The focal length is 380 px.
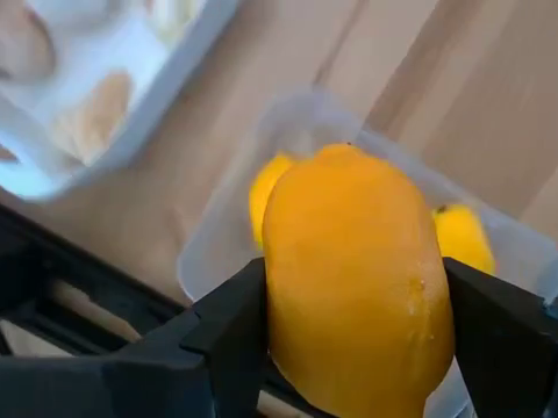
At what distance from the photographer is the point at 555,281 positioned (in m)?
0.279

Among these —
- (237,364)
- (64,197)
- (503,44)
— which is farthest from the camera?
(64,197)

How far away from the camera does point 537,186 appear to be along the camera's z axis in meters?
0.268

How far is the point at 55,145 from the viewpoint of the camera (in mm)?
281

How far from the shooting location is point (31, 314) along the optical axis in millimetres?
319

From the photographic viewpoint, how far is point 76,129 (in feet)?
0.907

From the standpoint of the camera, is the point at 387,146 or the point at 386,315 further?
the point at 387,146

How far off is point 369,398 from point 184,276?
0.254 m

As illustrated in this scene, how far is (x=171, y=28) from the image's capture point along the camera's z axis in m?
0.277

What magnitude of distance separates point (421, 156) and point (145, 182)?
0.214 m

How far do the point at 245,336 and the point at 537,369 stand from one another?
5.3 cm

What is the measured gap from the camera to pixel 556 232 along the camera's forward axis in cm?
27.2

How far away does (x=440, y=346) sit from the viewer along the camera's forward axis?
3.22 inches

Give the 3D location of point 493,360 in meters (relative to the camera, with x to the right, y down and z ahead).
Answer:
(0.043, 0.031, 0.071)

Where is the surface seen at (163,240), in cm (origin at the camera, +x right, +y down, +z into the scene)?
(-9.2, 2.6, 31.3)

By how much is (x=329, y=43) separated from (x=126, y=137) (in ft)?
0.512

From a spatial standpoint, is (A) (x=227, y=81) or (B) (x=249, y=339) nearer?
(B) (x=249, y=339)

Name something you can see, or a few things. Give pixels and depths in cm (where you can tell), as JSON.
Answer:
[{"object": "clear basket", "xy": [524, 251]}, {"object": "orange-yellow lemon", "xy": [356, 279], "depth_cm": 8.4}]
